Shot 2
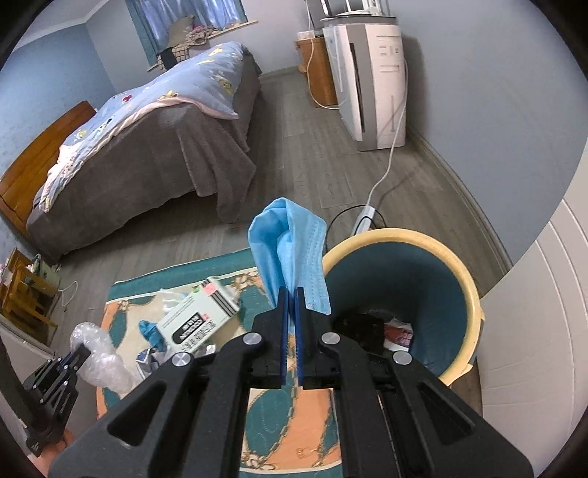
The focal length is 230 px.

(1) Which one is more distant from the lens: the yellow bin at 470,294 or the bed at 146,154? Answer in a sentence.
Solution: The bed is more distant.
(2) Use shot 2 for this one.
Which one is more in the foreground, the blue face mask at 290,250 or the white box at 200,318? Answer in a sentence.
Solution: The blue face mask is closest.
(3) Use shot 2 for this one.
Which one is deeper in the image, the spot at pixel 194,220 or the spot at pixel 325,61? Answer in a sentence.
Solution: My answer is the spot at pixel 325,61.
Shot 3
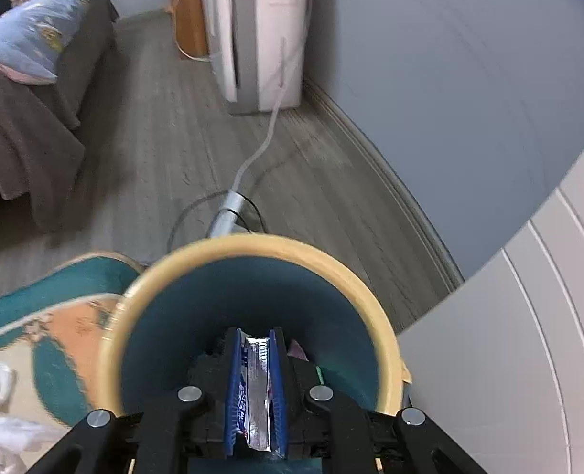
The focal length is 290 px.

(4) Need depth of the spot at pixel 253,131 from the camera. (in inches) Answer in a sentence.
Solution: The depth is 32.5 inches.
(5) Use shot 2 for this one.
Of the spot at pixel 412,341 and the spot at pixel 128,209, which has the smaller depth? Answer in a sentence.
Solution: The spot at pixel 412,341 is closer.
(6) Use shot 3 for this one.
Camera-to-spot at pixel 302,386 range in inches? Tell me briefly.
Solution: Roughly 3.2 inches.
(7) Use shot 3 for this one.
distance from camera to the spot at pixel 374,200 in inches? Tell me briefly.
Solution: About 27.5 inches.
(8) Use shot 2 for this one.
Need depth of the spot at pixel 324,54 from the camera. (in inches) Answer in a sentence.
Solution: The camera is 40.3 inches from the spot at pixel 324,54.
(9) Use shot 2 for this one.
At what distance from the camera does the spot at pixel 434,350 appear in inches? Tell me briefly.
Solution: Roughly 11.7 inches.
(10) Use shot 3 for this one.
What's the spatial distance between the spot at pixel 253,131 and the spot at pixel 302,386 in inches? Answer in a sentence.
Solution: That's roughly 32.8 inches.
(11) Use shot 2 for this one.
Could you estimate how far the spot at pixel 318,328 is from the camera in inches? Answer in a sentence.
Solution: I'd say 3.5 inches.
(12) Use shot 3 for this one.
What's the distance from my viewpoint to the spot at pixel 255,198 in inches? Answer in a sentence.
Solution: It's 26.2 inches away.
